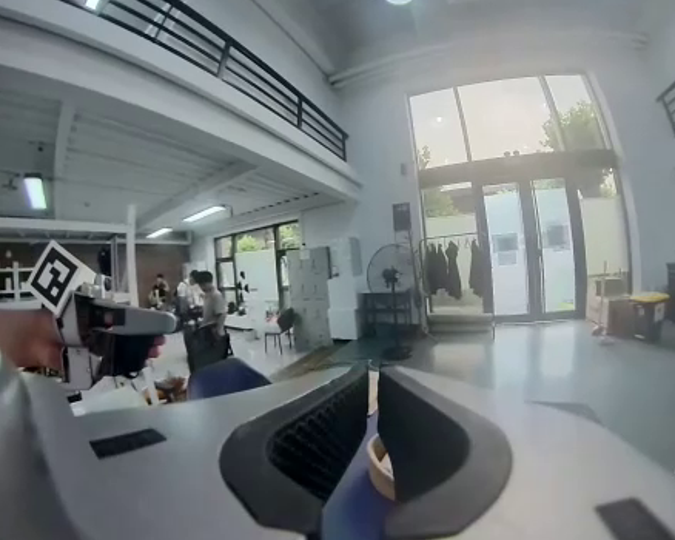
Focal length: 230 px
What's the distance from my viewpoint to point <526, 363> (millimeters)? 1966 millimeters
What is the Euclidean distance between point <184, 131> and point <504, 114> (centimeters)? 453.5 centimeters
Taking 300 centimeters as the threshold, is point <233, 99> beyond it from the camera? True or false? False
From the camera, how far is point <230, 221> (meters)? 5.636 meters
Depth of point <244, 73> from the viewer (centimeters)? 215.4 centimeters
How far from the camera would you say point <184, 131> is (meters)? 1.553 meters
